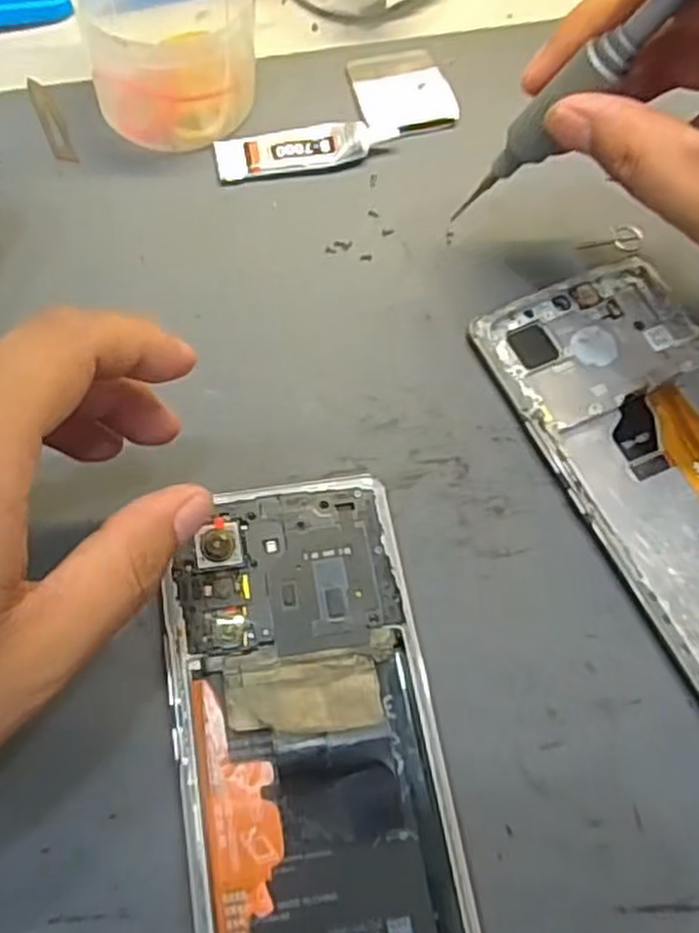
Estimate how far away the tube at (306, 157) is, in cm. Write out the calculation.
Endpoints: (215, 163), (400, 136)
True size ~ 7.1 cm
Size in the image = sqrt((400 - 215)**2 + (163 - 136)**2) = 187 px
Focal length ~ 770 px
Depth = focal length * true size / size in the image = 770 * 7.1 / 187 = 29.2 cm
